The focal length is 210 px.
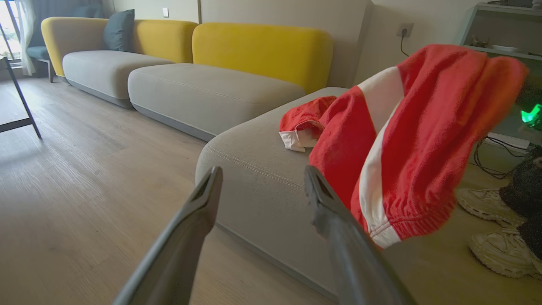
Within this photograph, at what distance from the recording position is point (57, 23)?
1769mm

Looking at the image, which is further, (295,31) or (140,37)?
(140,37)

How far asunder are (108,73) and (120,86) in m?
0.129

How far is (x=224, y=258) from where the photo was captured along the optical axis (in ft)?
2.047

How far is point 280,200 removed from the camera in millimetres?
447

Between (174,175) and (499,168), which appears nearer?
(174,175)

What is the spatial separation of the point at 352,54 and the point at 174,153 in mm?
1238

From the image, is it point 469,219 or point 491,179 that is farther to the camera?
point 491,179

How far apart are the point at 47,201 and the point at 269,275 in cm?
88.3

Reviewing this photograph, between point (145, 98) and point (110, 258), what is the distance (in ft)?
3.286

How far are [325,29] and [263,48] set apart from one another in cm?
42.6

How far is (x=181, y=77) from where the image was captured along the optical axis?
1171 mm

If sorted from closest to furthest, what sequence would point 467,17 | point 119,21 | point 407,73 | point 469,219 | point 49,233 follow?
point 407,73 → point 49,233 → point 469,219 → point 467,17 → point 119,21

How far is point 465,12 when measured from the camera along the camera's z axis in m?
1.155

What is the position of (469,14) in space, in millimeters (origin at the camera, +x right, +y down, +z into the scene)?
(1144, -752, 1106)

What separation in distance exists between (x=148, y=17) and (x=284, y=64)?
1947 millimetres

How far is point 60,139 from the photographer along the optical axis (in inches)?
44.87

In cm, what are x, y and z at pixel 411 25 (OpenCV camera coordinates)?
(91.8, -78.4, 129.5)

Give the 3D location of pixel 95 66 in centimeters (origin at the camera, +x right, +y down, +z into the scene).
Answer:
(-130.9, -59.9, 150.8)

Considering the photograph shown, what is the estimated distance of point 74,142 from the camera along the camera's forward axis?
43.86 inches

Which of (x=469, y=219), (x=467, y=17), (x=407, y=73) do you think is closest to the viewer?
(x=407, y=73)

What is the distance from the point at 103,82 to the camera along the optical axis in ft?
4.932

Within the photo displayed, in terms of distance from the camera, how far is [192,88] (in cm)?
106.9
